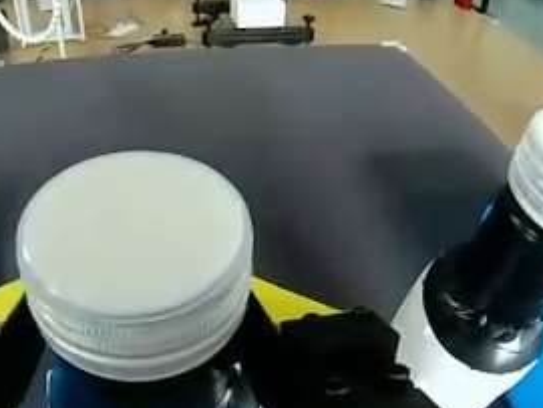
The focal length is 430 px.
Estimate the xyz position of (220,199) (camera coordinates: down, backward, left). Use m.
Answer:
(-0.001, -0.084, 0.010)

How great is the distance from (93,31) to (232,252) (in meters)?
3.090

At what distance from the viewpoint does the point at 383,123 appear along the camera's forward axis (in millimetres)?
482

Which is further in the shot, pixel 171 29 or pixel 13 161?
pixel 171 29

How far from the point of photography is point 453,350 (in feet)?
0.427

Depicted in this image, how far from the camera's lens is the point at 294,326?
3.60 inches

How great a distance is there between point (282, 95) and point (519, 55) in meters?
3.416

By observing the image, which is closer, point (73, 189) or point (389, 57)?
point (73, 189)

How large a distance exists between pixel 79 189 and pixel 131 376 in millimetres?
39

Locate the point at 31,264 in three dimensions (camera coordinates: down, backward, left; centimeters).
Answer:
(1.2, -6.7, 4.2)

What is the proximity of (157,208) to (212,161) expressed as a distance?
0.325 m

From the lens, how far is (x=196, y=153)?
0.408m

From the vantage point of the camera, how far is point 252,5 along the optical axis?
2280mm

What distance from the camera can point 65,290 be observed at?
65 millimetres

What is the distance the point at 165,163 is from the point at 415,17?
12.678 ft

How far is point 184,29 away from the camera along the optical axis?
107.68 inches

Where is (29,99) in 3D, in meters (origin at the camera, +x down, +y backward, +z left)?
(-0.126, -0.455, 0.298)

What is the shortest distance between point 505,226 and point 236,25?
247.8 cm

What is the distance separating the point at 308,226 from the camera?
352 mm

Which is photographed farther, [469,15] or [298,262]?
[469,15]

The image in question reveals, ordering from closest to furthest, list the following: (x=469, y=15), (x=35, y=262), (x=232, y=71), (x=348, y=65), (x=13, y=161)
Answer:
(x=35, y=262) → (x=13, y=161) → (x=232, y=71) → (x=348, y=65) → (x=469, y=15)

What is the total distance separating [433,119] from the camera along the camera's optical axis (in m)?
0.501

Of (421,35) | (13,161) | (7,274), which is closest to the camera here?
(7,274)
